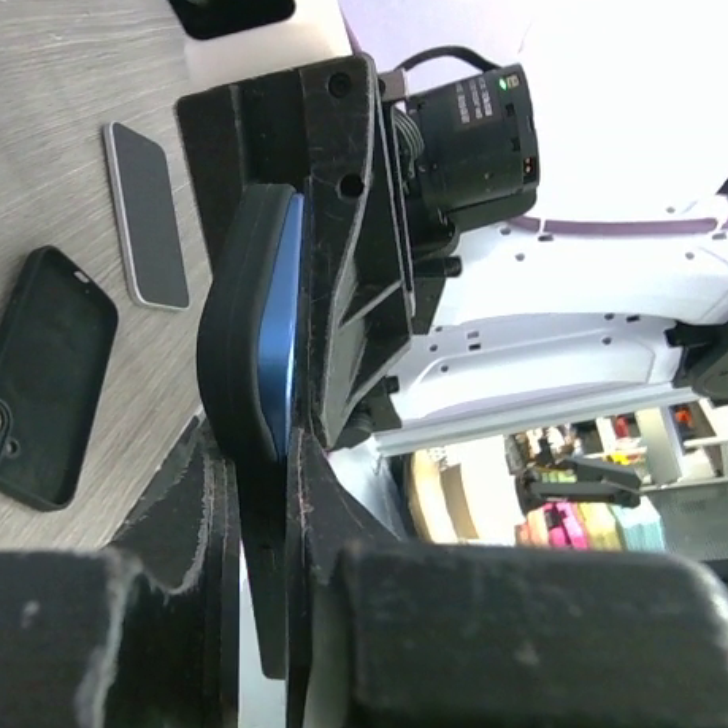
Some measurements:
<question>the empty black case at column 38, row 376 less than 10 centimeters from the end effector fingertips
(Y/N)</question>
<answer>N.</answer>
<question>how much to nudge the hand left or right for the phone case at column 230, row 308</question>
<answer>Left: 0.5 centimeters.</answer>
